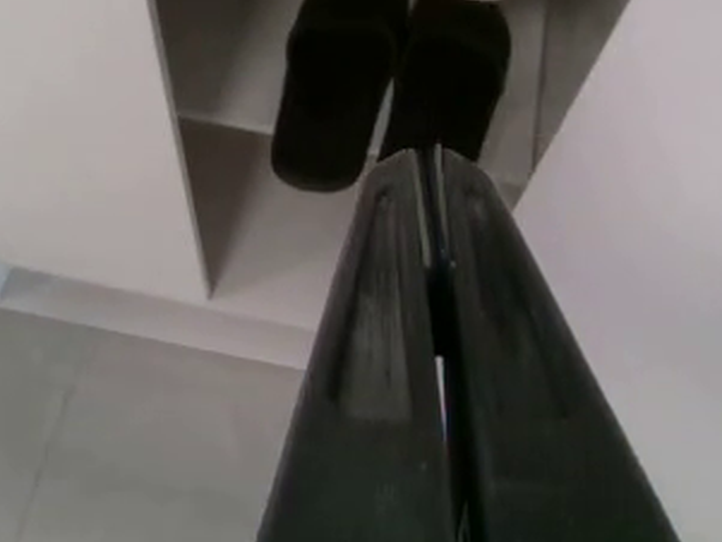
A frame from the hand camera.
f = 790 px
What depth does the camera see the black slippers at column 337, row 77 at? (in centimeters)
63.3
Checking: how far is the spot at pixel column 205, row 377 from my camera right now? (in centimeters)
91.4
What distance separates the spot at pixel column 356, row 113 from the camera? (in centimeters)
62.1
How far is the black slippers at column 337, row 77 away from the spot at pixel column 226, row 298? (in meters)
0.285
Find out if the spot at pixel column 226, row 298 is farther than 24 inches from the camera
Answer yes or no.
yes
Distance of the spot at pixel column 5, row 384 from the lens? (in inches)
35.3
